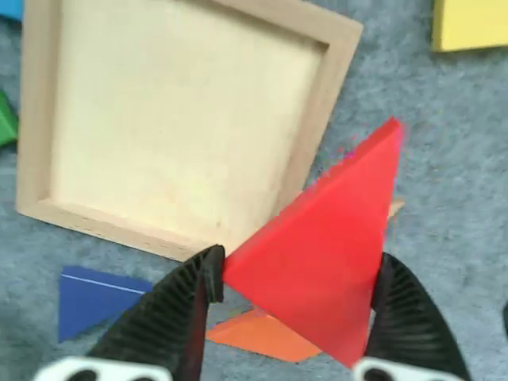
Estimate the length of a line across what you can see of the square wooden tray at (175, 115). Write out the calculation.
Actual size ≈ 12.5 cm
Opposite edges: (21, 123), (323, 132)
Apparent size = √((323 − 21)² + (132 − 123)²) = 302 px
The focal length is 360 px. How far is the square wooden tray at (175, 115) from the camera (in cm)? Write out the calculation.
Distance = focal length × actual size ÷ apparent size = 360 × 12.5 ÷ 302 = 14.9 cm
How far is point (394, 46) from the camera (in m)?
0.143
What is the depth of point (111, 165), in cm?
16.2
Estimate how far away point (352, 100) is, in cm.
15.1
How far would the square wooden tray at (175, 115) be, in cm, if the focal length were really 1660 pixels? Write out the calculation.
Distance = focal length × actual size ÷ apparent size = 1660 × 12.5 ÷ 302 = 68.7 cm
